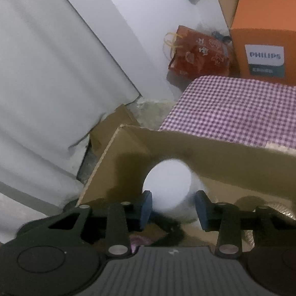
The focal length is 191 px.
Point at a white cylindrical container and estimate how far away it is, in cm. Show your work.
Location: (168, 182)
Edge pixels: (164, 216), (185, 164)
Span in the image = √((185 - 164)² + (216 - 164)²) = 56 px
True span ≈ 4.7 cm
Depth = focal length · true span / span in the image = 191 · 4.7 / 56 = 16.0 cm
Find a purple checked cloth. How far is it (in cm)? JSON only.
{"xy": [264, 108], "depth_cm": 28.3}
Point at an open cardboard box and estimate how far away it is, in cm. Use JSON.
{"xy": [251, 164], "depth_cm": 17.0}
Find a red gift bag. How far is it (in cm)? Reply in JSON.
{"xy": [198, 55], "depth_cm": 77.9}
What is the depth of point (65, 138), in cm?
96.7
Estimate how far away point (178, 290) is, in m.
0.039
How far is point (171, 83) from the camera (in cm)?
99.1
